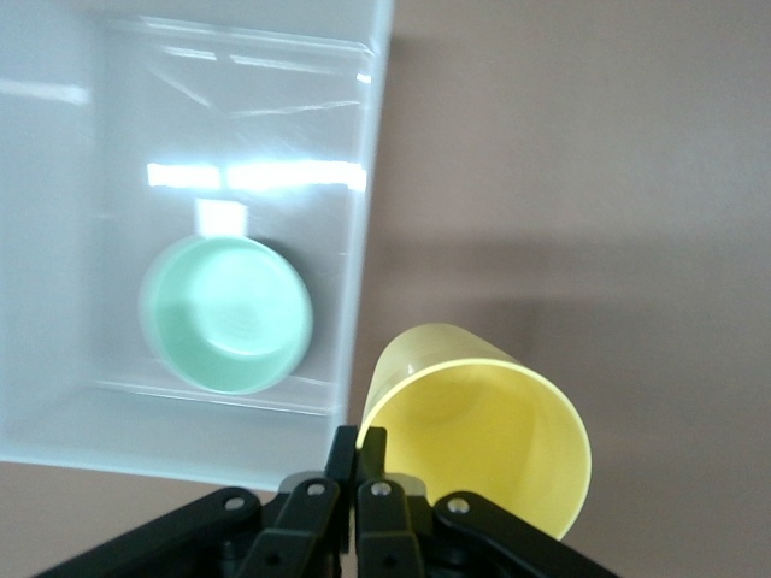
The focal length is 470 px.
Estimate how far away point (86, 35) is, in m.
0.347
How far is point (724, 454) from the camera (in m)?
0.402
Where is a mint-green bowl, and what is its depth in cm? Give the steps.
Location: (228, 317)
Edge pixels: (225, 236), (225, 393)
Size in pixels = 393 − 236 = 157 px
Real size ≈ 12.4 cm
Depth = focal length × real size ÷ size in pixels = 470 × 12.4 ÷ 157 = 37.1 cm
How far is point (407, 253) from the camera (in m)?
0.374
